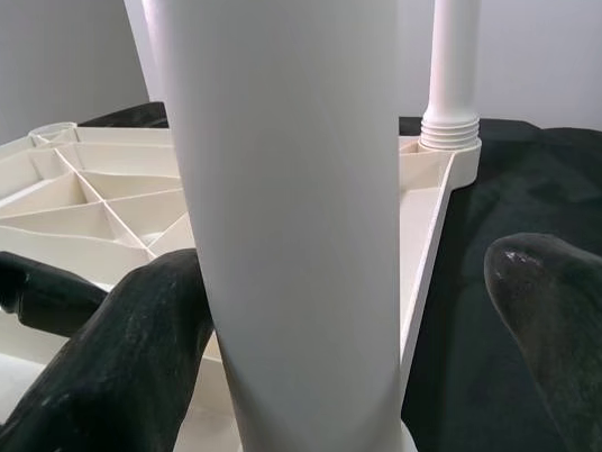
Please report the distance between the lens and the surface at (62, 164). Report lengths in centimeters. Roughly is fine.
48 cm.
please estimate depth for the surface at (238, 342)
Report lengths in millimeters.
73 mm.
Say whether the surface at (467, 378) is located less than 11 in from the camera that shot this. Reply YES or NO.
YES.
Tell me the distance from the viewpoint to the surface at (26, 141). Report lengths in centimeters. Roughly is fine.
50 cm.
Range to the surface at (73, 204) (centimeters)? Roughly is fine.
43 cm.
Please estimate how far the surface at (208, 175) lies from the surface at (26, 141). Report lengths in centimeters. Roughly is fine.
53 cm.
